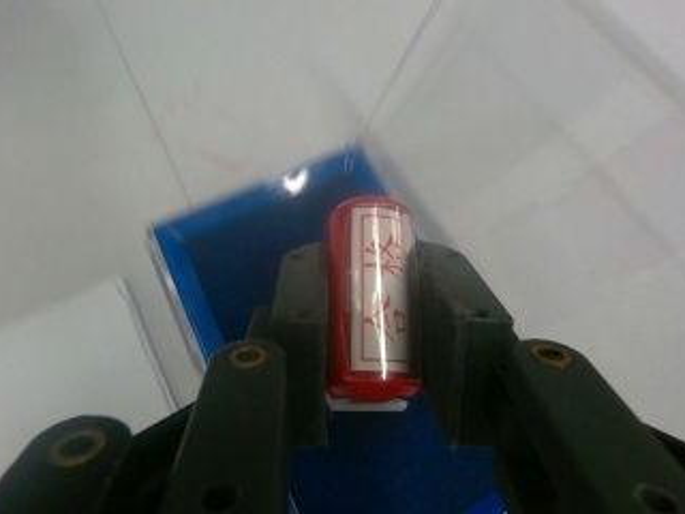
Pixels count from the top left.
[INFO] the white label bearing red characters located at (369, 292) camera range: 3.5 inches
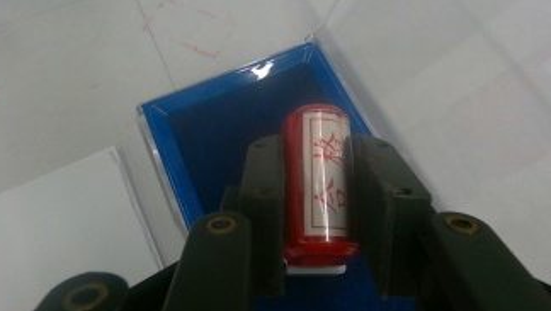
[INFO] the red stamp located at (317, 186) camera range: 3.5 inches
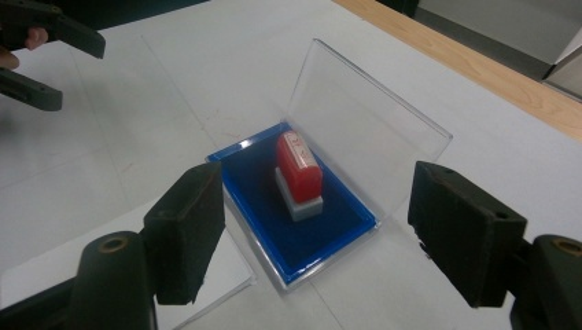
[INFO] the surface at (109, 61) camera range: 15.3 inches
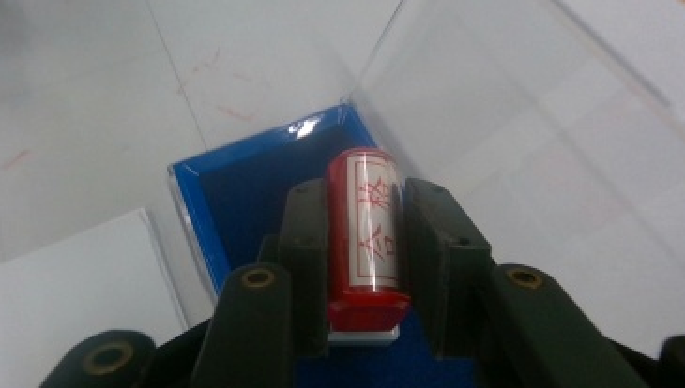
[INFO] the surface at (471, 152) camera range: 7.7 inches
